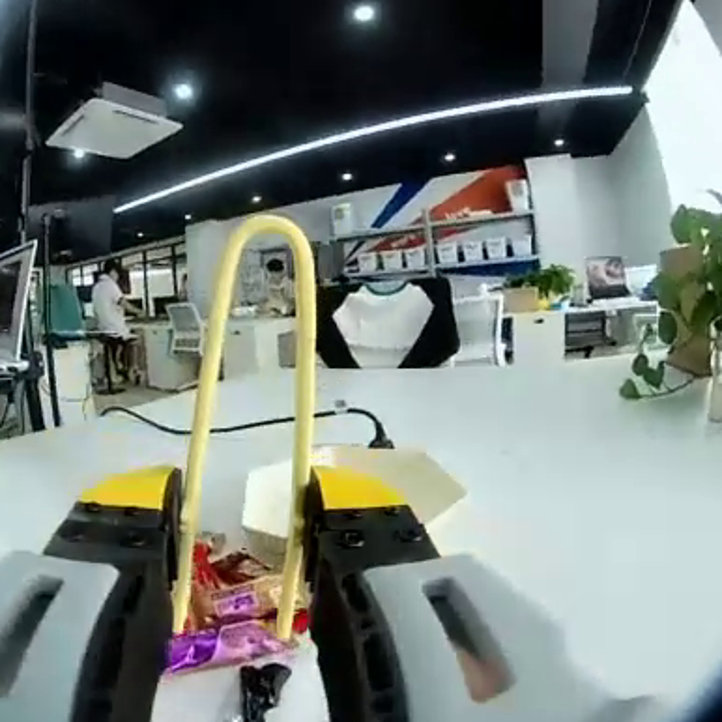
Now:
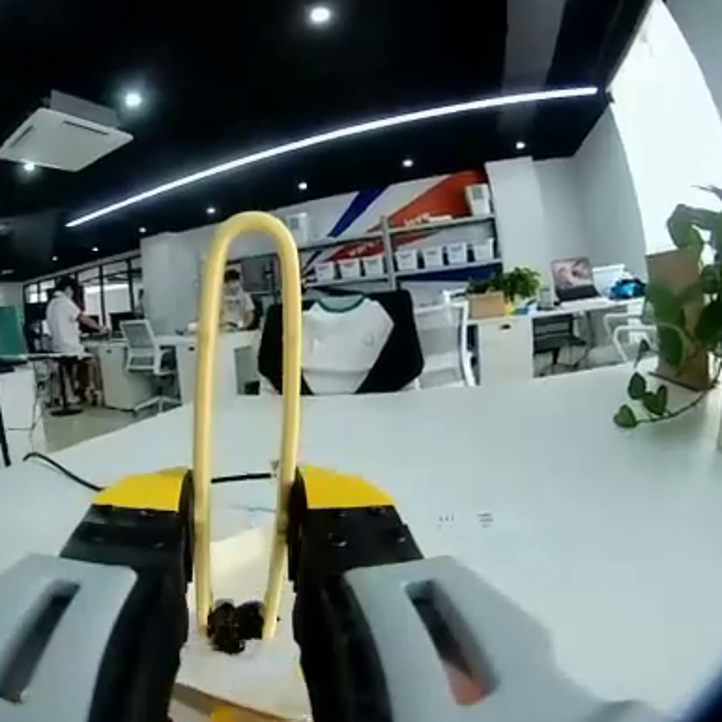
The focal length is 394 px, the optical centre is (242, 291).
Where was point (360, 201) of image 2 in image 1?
[402, 193]
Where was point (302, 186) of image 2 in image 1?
[346, 177]
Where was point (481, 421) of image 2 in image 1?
[506, 390]
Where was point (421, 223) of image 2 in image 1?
[462, 217]
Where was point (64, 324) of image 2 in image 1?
[109, 306]
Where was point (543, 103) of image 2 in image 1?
[580, 102]
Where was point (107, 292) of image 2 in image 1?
[150, 277]
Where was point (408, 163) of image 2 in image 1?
[450, 158]
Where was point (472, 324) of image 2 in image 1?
[507, 317]
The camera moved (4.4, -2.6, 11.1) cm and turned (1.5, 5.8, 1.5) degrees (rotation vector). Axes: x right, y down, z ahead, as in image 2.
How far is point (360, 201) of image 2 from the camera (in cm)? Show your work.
Match in image 1: (402, 193)
Lens distortion: too large to triangulate
Depth by eye ≈ 510.0 cm
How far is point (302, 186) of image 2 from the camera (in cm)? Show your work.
Match in image 1: (346, 177)
Lens distortion: small
Corrected for the turn = (346, 177) rotated by (-1.5, -5.8, -1.5) degrees = (301, 188)
Shift in y = 188 − 186 = 2 px, too small to triangulate
Depth by eye ≈ 536.1 cm
